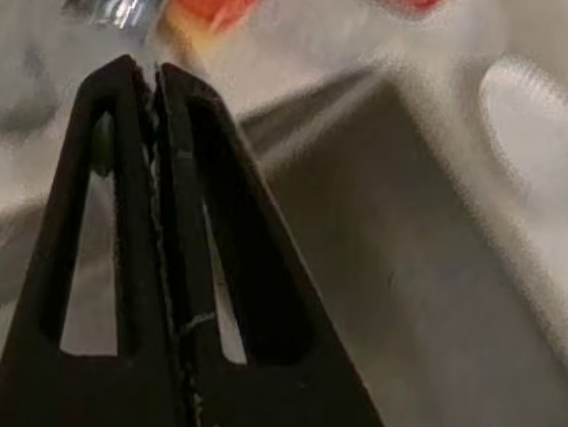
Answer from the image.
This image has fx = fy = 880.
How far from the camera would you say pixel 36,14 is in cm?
25.9
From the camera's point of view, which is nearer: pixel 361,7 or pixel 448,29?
pixel 361,7
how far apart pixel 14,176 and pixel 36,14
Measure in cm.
7.1
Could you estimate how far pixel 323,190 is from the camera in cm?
54.9
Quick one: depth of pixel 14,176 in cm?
30.6
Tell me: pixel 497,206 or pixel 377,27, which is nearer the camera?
pixel 377,27
